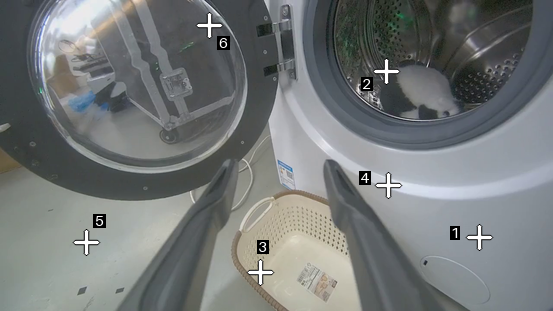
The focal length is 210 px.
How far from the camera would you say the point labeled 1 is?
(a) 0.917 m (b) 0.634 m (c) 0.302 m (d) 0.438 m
(c)
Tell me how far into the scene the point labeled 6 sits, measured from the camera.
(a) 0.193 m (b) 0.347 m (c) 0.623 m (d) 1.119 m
(b)
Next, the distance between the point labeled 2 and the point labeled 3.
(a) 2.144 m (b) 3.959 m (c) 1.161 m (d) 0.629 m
(d)
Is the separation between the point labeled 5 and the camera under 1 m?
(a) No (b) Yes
(b)
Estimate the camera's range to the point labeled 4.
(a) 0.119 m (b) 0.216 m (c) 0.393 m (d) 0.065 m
(c)
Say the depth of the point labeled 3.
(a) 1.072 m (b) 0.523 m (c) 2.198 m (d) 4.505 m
(b)
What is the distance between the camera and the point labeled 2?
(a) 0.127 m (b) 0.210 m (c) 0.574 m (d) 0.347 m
(c)
